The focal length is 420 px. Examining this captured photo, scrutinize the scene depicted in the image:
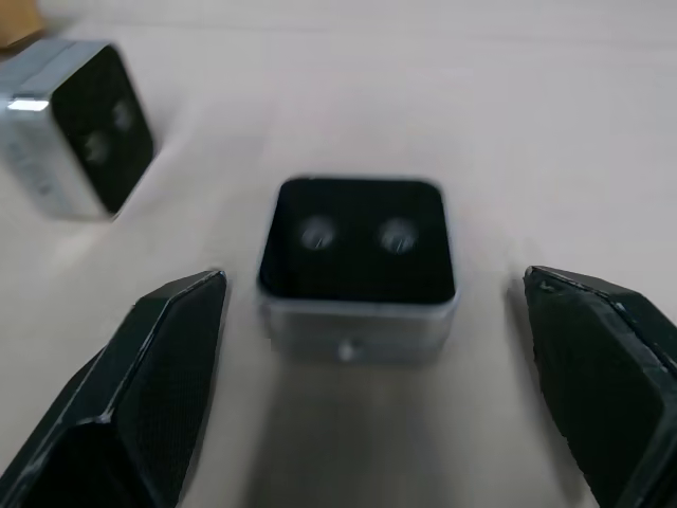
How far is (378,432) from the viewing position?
0.09 metres

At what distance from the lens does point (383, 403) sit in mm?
90

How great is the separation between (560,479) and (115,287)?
111 mm

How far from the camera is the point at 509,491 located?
7.8cm

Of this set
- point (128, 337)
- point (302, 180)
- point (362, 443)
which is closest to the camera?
point (128, 337)

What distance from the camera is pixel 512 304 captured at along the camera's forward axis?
10.4 centimetres

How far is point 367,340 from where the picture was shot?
94 millimetres

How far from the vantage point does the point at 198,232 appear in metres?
0.12

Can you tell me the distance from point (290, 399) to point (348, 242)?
1.47 inches

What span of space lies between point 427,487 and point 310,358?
0.117ft

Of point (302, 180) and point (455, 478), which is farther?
point (302, 180)

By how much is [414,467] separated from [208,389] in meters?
0.05

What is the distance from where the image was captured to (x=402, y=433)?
8.6 centimetres

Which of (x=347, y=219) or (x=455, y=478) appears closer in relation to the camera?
(x=455, y=478)

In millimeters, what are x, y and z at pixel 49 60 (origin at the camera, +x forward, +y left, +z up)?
(117, 80, 54)

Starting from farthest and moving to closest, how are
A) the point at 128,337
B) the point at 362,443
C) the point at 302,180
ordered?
1. the point at 302,180
2. the point at 362,443
3. the point at 128,337

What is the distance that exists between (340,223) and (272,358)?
1.39 inches

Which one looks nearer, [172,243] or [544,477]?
[544,477]

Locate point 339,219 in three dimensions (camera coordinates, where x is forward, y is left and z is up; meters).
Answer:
(0.102, -0.001, 0.008)

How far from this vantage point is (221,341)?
10.0 cm

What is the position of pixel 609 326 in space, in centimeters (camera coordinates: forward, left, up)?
(6.6, -4.4, -1.2)

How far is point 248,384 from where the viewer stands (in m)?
0.09

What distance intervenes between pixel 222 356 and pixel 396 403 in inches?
1.61
